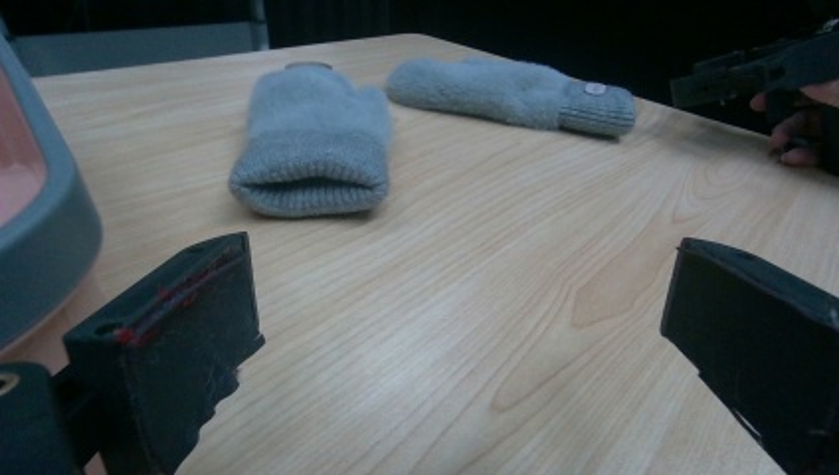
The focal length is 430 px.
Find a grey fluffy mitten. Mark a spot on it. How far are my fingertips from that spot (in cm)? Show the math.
Where the fingertips would meet: pixel (456, 266), depth ≈ 11.4 cm
Grey fluffy mitten: pixel (513, 94), depth ≈ 36.8 cm
Ahead = object depth - fingertip depth = 36.8 - 11.4 = 25.4 cm
Right of the fingertips ≈ 7.1 cm
Down from the fingertips ≈ -13.1 cm
Total distance = √(ahead² + right² + down²) = √(25.4² + 7.1² + (-13.1)²) = 29.4 cm
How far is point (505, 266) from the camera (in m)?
0.217
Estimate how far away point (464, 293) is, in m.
0.198
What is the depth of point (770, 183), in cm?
31.9
